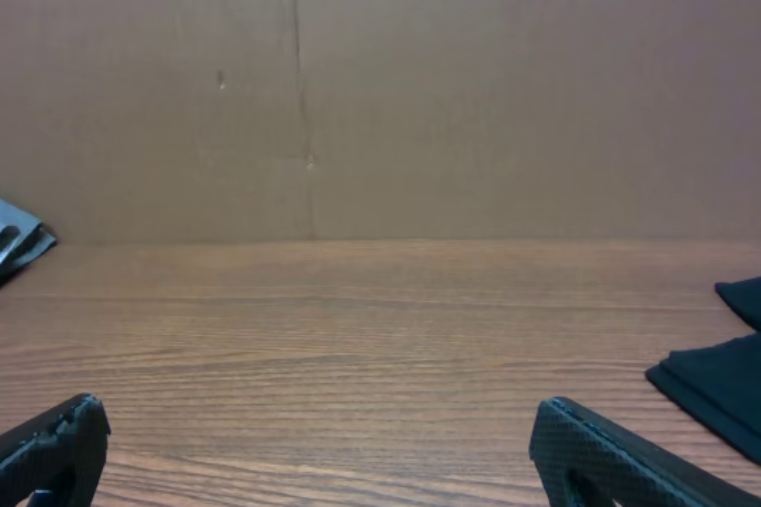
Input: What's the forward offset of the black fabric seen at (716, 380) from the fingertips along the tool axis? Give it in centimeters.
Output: 19.8 centimeters
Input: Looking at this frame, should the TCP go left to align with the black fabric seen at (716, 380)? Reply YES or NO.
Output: NO
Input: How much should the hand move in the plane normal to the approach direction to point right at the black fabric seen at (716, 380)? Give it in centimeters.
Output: 29.4 centimeters right; 15.6 centimeters down
